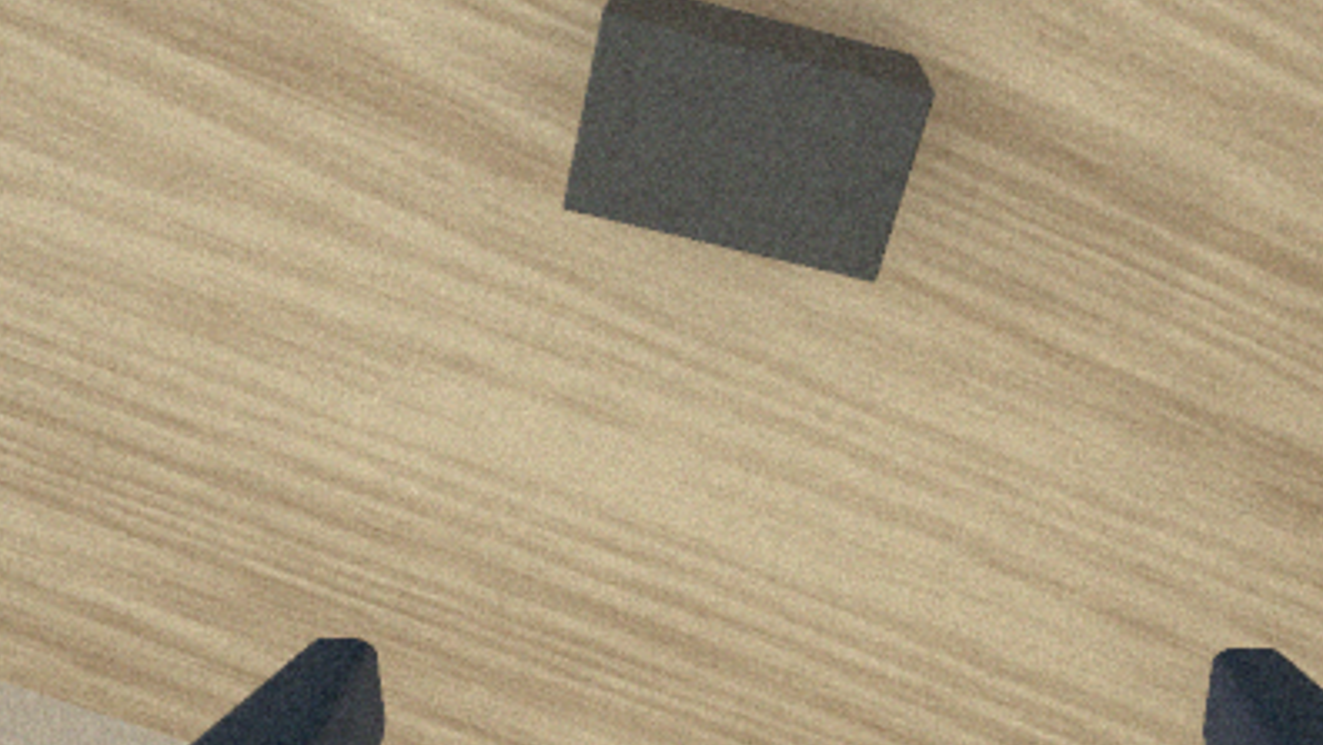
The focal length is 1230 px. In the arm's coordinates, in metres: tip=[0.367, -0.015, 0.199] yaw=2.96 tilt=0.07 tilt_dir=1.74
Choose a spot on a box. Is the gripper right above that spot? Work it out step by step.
Box: at (746, 131)
Spot straight below the gripper: (771, 168)
Error right in the image ≈ -0.006 m
Error up in the image ≈ 0.008 m
Image right, in the arm's axes = (cos(yaw), sin(yaw)) = (cos(2.96), sin(2.96)) = (-0.984, 0.181)
Image up, in the arm's axes = (-sin(yaw), cos(yaw)) = (-0.181, -0.984)
Move = error right × image right + error up × image up = -0.006 × (-0.984, 0.181) + 0.008 × (-0.181, -0.984) = (0.004, -0.009) m
Goal = tip + move = (0.367, -0.015) + (0.004, -0.009) = (0.371, -0.024) m
Length of the move = √(0.004² + (-0.009)²) = 0.010 m
Lined up (within 0.02 m)? 0.010 < 0.02, so yes
